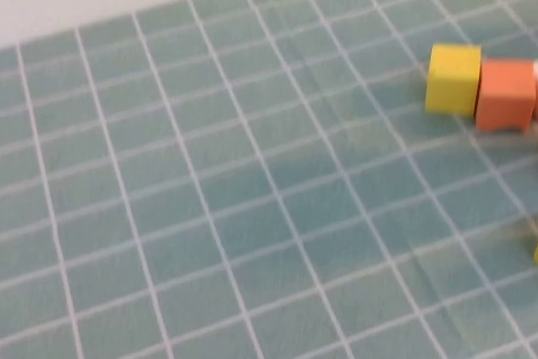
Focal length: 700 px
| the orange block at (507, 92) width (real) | 0.037 m |
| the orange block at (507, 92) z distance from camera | 0.479 m |
